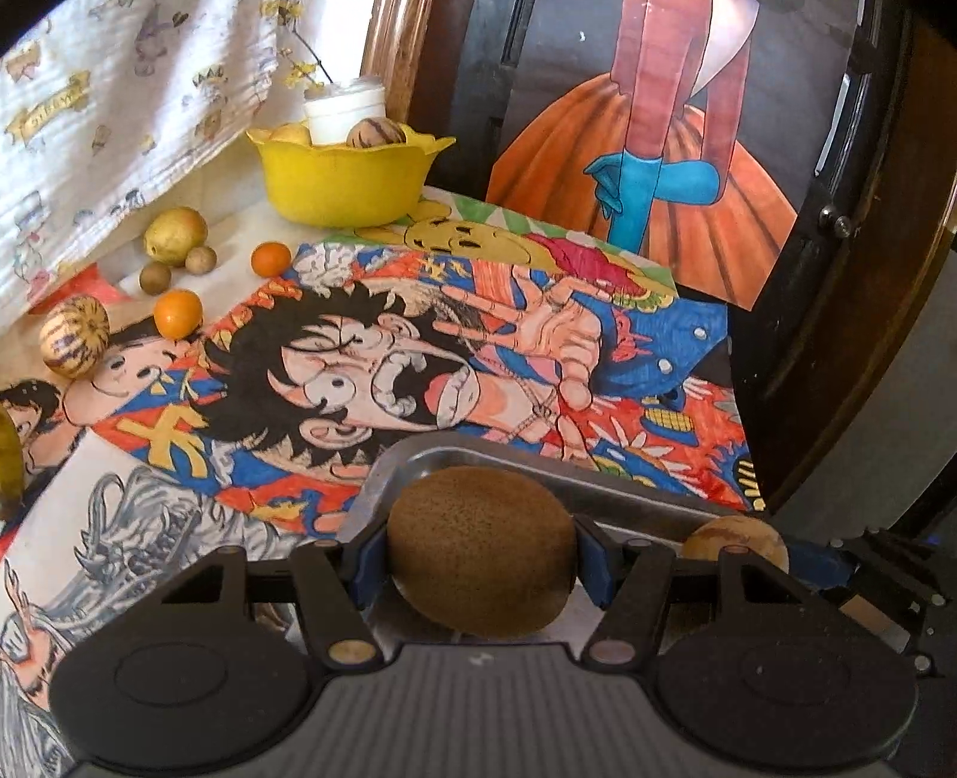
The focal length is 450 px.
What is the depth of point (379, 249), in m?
0.344
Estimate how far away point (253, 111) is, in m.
0.333
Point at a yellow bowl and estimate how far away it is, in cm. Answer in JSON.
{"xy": [340, 185], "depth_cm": 34.9}
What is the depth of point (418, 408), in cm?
23.9
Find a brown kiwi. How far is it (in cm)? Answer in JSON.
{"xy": [479, 541], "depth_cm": 11.7}
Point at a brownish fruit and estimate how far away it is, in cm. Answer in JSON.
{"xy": [733, 530], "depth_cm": 15.9}
